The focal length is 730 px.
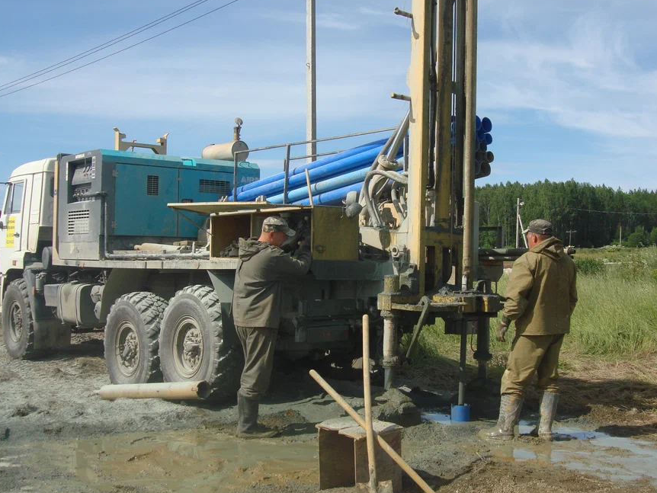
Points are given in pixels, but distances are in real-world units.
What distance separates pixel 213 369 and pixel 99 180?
3695 mm

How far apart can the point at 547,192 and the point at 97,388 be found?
66145 millimetres

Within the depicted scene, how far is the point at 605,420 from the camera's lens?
698 centimetres

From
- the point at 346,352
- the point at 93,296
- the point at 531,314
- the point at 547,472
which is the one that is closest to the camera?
the point at 547,472

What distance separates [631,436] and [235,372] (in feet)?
12.2

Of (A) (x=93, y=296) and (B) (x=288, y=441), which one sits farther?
(A) (x=93, y=296)

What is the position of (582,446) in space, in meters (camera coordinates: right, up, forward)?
(2.07, -1.63, 5.97)

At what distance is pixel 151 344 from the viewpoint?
806cm

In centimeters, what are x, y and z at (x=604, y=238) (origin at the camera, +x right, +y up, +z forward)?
(2715, 83, 7170)

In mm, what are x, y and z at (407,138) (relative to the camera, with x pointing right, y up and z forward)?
(795, 1091, 7325)

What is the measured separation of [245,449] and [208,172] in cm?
542

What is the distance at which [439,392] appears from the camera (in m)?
8.33

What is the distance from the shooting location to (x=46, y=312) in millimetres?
11000

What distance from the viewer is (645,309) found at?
36.4 feet

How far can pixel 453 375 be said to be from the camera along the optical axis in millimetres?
9387

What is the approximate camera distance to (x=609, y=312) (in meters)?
11.2

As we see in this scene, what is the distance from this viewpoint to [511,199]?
70.7m

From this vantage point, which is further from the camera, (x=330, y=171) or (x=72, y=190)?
(x=72, y=190)

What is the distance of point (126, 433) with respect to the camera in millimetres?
6478

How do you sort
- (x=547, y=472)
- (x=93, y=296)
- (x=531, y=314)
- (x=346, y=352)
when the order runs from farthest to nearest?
(x=93, y=296) > (x=346, y=352) > (x=531, y=314) > (x=547, y=472)

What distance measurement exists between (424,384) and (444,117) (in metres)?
3.44

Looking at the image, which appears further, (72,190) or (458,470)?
(72,190)

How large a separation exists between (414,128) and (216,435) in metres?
3.36
